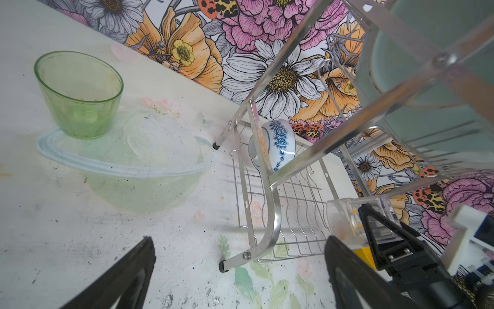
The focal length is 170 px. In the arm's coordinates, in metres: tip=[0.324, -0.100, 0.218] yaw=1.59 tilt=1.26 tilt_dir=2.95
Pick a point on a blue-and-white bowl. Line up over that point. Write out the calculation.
Blue-and-white bowl: pixel (276, 129)
Going straight down, the gripper lands at: (150, 288)
Gap right in the image ≈ 0.122 m
Gap up in the image ≈ 0.216 m
Image right, in the arm's axes = (cos(yaw), sin(yaw)) = (cos(1.59), sin(1.59)) = (-0.019, 1.000)
Image up, in the arm's axes = (-sin(yaw), cos(yaw)) = (-1.000, -0.019)
Move = gap right · image right + gap up · image up = 0.122 · (-0.019, 1.000) + 0.216 · (-1.000, -0.019) = (-0.218, 0.118) m
New position = tip + move = (0.324, -0.100) + (-0.218, 0.118) = (0.106, 0.018) m
Distance to move = √((-0.218)² + 0.118²) = 0.248 m
Lined up already (within 0.02 m)? 0.248 ≥ 0.02, so no
